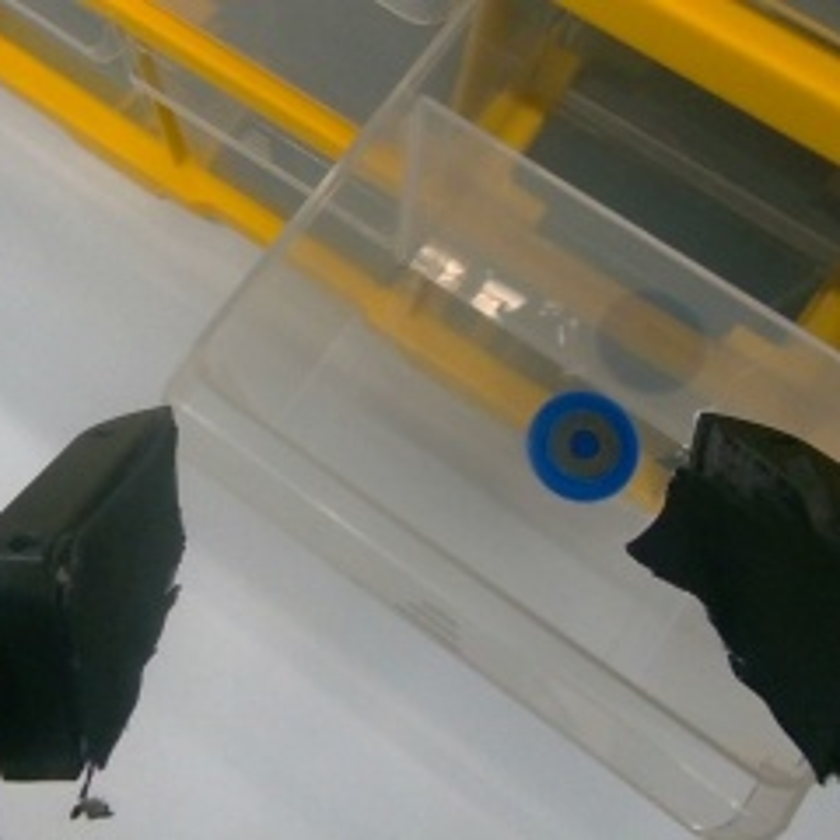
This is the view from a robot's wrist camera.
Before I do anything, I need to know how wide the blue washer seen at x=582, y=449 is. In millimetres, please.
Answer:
27 millimetres
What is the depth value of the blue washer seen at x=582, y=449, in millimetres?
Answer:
197 millimetres
